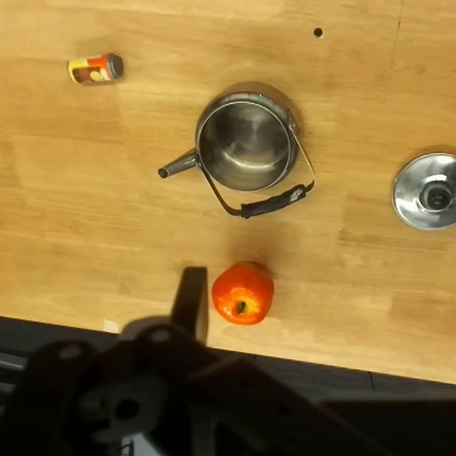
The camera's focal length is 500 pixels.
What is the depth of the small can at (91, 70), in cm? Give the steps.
Actual size: about 6.0 cm
Edges: (70, 74), (123, 66)
Apparent size = sqrt((123 - 70)^2 + (74 - 66)^2) = 54 px
Depth = focal length * actual size / apparent size = 500 * 6.0 / 54 = 55.6 cm
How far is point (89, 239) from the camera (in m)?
0.695
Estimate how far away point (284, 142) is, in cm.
56.4
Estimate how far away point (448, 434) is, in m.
0.086
